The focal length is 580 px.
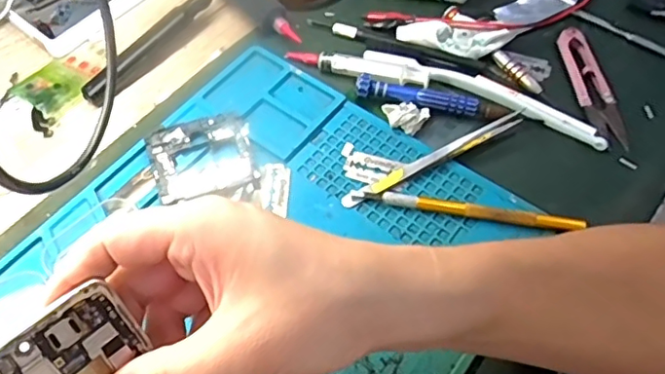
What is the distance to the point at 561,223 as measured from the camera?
354 mm

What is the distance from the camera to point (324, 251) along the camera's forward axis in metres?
0.215

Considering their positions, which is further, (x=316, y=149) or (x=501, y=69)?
(x=501, y=69)

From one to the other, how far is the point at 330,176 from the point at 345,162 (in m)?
0.015

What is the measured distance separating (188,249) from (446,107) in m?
0.246

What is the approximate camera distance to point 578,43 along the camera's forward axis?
0.437m

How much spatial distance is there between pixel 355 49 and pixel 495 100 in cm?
10.6

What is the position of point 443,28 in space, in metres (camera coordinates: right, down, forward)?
(0.079, -0.115, 0.428)

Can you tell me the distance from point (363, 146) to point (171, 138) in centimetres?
13.0

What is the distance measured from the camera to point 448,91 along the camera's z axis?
1.365 feet

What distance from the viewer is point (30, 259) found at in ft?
1.093

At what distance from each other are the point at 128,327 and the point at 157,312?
24 millimetres

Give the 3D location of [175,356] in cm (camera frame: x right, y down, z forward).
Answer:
(-5.7, 6.2, 20.5)

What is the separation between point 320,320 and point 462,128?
0.234 m

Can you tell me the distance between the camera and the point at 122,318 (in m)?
0.219

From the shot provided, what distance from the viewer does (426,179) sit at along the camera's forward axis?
37.9 cm

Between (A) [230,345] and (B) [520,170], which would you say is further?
(B) [520,170]

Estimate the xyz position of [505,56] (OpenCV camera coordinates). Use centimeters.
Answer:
(12.3, -9.5, 43.2)

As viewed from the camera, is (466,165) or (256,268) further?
(466,165)

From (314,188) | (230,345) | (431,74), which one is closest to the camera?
(230,345)

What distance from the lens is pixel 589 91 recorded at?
41.9 centimetres

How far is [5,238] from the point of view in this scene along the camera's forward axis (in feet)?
1.138

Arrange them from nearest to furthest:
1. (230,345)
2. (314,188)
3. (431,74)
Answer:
(230,345) → (314,188) → (431,74)
